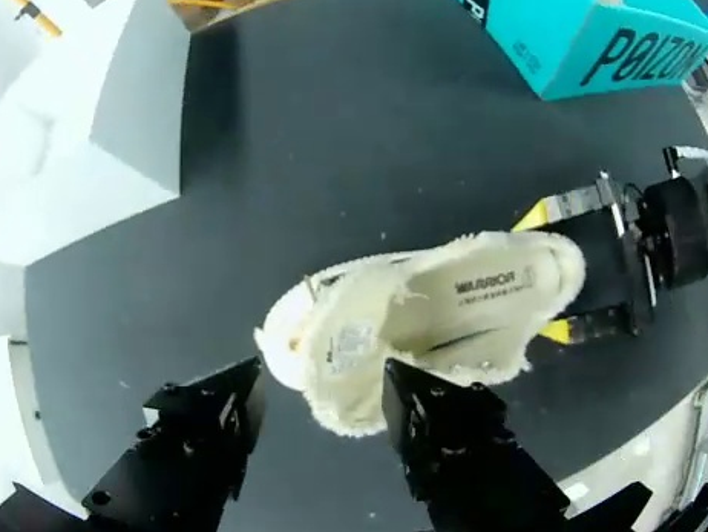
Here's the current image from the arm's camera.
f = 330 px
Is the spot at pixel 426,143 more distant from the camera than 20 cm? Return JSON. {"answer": true}
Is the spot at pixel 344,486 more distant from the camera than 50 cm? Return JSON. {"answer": false}
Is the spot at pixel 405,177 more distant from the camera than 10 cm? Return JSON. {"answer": true}
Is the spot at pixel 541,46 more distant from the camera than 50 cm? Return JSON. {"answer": false}
